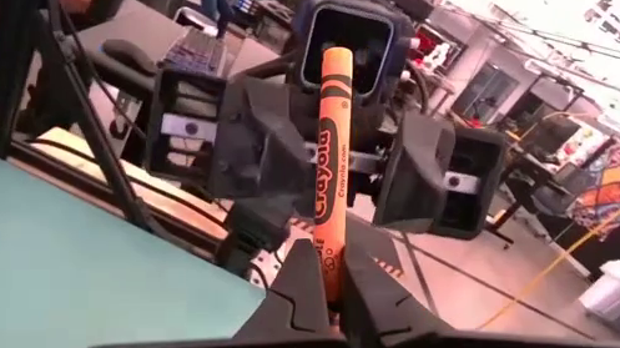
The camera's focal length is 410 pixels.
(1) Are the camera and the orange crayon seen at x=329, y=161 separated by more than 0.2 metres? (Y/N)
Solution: N
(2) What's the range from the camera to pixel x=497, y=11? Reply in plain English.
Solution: I'd estimate 4.86 metres.
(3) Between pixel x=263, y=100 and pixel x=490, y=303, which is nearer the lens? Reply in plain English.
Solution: Pixel x=263, y=100 is closest.
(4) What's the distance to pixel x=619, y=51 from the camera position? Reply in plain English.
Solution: About 4.47 metres.
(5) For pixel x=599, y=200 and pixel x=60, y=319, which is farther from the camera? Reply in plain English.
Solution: Looks like pixel x=599, y=200.
